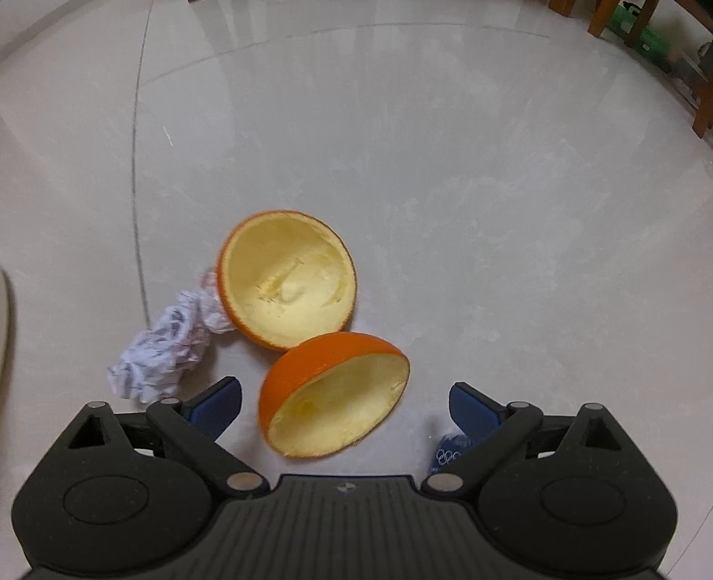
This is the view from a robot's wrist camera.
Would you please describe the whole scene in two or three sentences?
Two hollowed-out orange peel halves lie on a shiny pale floor beside a crumpled piece of white paper. A black gripper with two fingers reaches in from the bottom edge, with a small dark blue item partly visible near its right finger. Wooden furniture legs and something green can be seen in the top right corner.
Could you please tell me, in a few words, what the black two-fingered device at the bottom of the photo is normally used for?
Gripping and picking up objects
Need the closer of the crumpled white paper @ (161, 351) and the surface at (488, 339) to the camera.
The crumpled white paper @ (161, 351) sits closer.
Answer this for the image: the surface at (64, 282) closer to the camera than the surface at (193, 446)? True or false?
False.
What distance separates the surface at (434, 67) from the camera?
The depth is 32.8 cm.
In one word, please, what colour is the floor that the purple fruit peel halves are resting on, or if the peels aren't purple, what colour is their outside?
Orange
